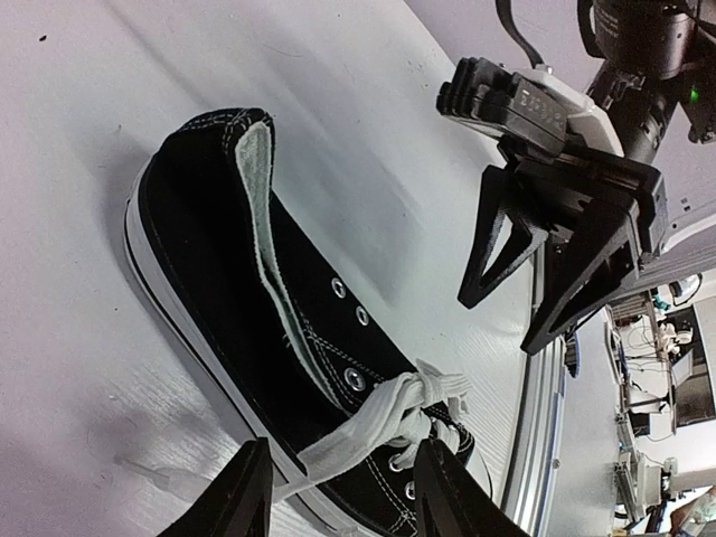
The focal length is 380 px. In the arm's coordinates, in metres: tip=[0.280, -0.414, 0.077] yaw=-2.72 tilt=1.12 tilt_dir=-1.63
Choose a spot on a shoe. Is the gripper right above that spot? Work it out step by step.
Shoe: at (309, 369)
Going straight down, the gripper lands at: (232, 445)
Offset right in the picture ≈ 0.005 m
Offset up in the picture ≈ 0.028 m
Picture right, in the arm's axes = (cos(yaw), sin(yaw)) = (cos(-2.72), sin(-2.72)) = (-0.912, -0.409)
Picture up, in the arm's axes = (-sin(yaw), cos(yaw)) = (0.409, -0.912)
Move = offset right × picture right + offset up × picture up = 0.005 × (-0.912, -0.409) + 0.028 × (0.409, -0.912) = (0.007, -0.028) m
Target = tip + move = (0.280, -0.414) + (0.007, -0.028) = (0.287, -0.442) m
Distance to move = √(0.007² + (-0.028)²) = 0.029 m
Lined up (within 0.02 m)? 0.029 ≥ 0.02, so no
